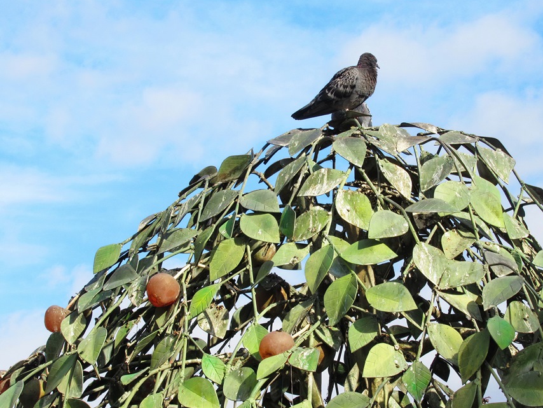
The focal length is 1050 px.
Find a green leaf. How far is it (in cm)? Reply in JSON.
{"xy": [535, 388], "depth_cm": 305.5}
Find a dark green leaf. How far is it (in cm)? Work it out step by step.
Pixel: (368, 253)
Endpoints: (341, 253), (394, 252)
Span in pixels = √((394 − 341)² + (253 − 252)²) = 53 px
True span ≈ 17.0 cm
Depth = focal length × true span / span in pixels = 1050 × 17.0 / 53 = 336.8 cm
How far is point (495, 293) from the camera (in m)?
3.269
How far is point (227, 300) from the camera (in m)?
3.719
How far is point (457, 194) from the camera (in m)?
3.576
